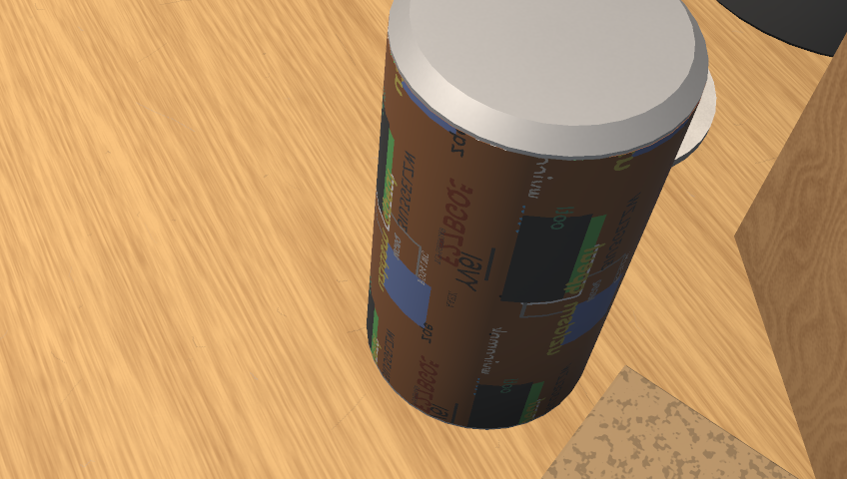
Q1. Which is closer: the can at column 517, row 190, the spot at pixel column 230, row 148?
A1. the can at column 517, row 190

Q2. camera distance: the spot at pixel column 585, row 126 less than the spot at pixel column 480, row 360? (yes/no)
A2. yes

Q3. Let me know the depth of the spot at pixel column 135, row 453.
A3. ~0.267 m

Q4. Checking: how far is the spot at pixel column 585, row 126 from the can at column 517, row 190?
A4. ~0.019 m

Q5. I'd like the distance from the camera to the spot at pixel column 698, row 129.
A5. ~0.352 m

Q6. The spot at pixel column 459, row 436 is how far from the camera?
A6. ~0.278 m

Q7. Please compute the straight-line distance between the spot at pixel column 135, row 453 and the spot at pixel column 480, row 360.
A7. ~0.098 m

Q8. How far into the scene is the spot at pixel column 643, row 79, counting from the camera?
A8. ~0.193 m

